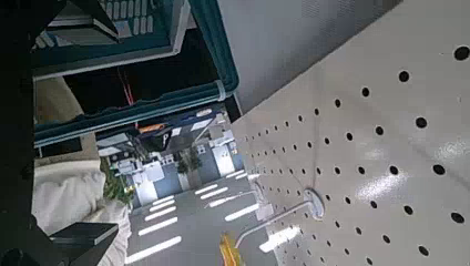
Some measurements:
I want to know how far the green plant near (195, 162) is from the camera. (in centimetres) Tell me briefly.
About 635.6 centimetres.
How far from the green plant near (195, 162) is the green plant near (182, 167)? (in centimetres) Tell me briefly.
Close to 37.3 centimetres.
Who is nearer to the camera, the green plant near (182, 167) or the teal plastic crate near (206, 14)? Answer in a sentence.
I'd say the teal plastic crate.
